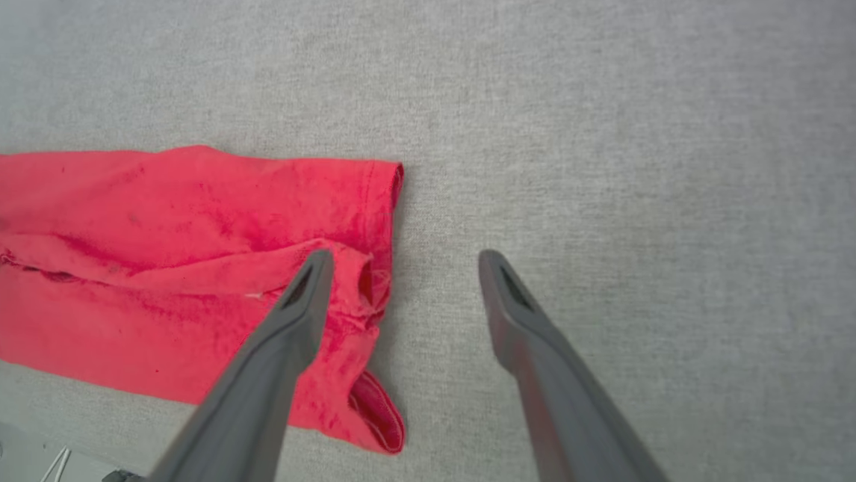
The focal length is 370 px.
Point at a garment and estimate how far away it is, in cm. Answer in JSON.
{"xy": [113, 258], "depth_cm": 21.5}
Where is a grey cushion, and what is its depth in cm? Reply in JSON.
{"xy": [625, 118], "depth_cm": 15.7}
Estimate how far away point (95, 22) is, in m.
0.293
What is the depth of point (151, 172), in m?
0.206
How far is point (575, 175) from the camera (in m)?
0.158
